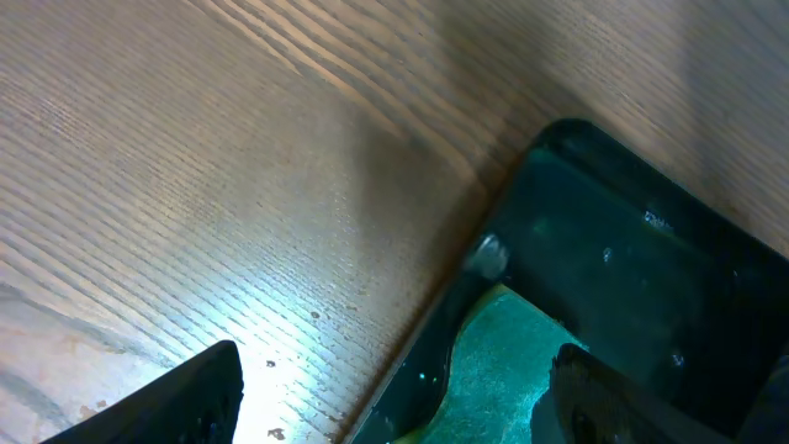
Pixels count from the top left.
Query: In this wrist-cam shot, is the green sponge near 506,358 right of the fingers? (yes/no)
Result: yes
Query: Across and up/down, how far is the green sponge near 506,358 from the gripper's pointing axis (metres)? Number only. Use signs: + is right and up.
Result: (0.061, -0.094)
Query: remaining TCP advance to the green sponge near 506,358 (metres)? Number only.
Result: 0.096
